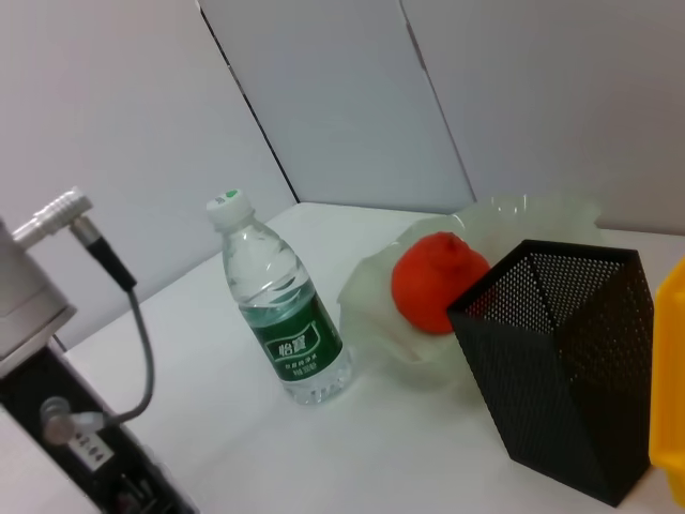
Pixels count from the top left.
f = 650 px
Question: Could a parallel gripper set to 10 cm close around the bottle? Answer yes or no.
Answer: yes

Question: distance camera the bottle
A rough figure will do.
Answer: 48 cm

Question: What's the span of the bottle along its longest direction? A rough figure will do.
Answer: 18 cm

